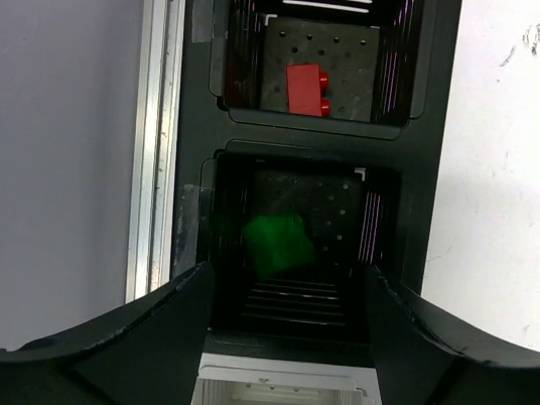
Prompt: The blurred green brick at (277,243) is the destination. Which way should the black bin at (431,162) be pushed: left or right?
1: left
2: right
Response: 1: left

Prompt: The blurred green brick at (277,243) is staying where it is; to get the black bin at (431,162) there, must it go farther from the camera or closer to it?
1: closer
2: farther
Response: 2: farther

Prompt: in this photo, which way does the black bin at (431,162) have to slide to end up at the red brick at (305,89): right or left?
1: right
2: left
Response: 2: left

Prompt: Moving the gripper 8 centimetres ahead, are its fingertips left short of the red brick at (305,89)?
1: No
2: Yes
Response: 2: Yes

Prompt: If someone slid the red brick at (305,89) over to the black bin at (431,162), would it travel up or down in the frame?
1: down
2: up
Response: 1: down

